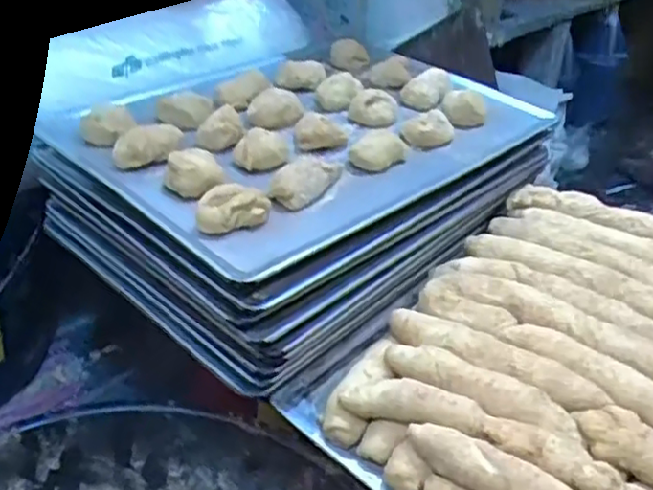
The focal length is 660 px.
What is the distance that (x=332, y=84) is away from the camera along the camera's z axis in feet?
2.452

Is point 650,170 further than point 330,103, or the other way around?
point 650,170

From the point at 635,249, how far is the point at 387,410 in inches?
13.01

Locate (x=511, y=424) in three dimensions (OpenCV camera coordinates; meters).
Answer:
(0.135, 0.131, 0.483)

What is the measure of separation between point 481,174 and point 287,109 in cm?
20.7

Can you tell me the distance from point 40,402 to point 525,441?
0.699 m

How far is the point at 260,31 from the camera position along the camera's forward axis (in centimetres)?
88.4

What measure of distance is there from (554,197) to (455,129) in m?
0.132

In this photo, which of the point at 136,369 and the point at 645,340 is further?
the point at 136,369

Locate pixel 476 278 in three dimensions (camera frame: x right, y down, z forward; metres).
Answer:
(0.138, 0.030, 0.612)

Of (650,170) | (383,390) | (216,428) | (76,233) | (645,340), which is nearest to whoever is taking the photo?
(383,390)

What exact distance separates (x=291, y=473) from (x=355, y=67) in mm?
502

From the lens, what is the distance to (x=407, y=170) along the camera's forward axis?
2.073 feet

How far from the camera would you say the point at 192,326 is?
0.568m

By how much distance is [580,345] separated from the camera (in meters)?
0.539

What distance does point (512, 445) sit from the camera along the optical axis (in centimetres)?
46.8

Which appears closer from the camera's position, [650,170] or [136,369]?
[136,369]

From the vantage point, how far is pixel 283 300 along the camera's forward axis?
1.658 ft

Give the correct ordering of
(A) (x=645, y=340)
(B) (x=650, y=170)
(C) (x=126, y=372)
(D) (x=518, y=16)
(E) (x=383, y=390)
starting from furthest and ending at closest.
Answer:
1. (B) (x=650, y=170)
2. (D) (x=518, y=16)
3. (C) (x=126, y=372)
4. (A) (x=645, y=340)
5. (E) (x=383, y=390)

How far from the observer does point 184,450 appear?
0.729 metres

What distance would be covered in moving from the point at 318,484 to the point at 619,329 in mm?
333

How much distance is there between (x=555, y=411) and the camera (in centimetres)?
49.9

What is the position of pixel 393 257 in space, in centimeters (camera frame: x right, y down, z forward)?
(5.9, 1.2, 59.0)
